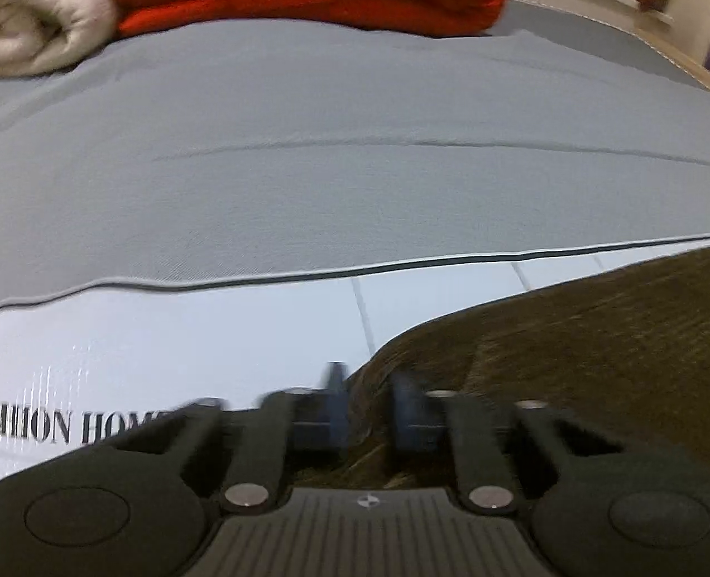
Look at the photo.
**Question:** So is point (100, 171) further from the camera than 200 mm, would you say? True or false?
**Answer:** true

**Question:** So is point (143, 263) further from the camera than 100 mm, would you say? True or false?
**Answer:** true

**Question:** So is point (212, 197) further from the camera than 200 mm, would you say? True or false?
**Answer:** true

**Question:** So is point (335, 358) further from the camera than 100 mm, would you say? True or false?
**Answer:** true

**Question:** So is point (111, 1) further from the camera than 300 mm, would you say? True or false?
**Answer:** true

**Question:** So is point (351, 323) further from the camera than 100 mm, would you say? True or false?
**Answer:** true

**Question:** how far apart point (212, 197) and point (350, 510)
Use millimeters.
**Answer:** 231

